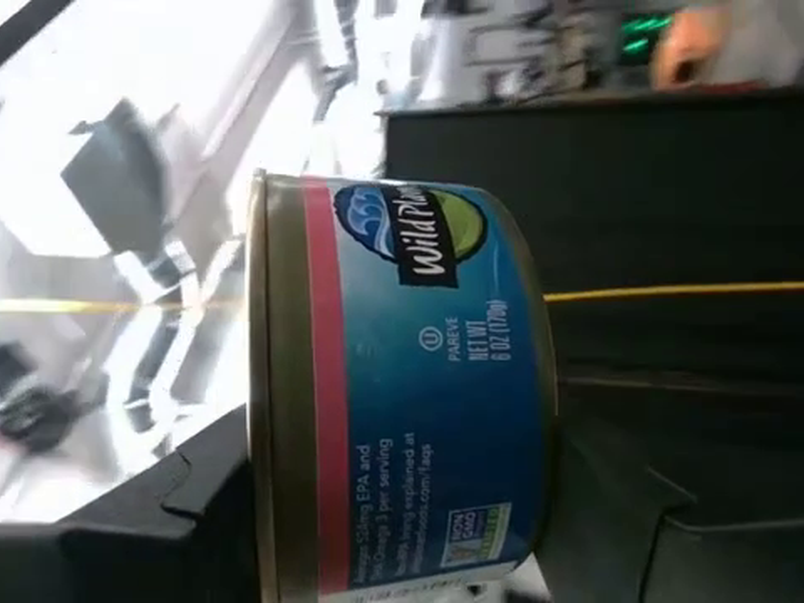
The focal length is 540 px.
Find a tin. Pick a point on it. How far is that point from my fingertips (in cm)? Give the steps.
Where the fingertips would meet: pixel (408, 403), depth ~ 11.0 cm
Tin: pixel (404, 407), depth ~ 7.8 cm
Forward = object depth - fingertip depth = 7.8 - 11.0 = -3.2 cm
Right of the fingertips ~ -0.3 cm
Down from the fingertips ~ -0.5 cm
Distance = sqrt(forward**2 + right**2 + down**2) = sqrt((-3.2)**2 + (-0.3)**2 + (-0.5)**2) = 3.3 cm
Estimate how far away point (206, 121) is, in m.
2.92
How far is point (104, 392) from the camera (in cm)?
247.6
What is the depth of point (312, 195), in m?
0.09
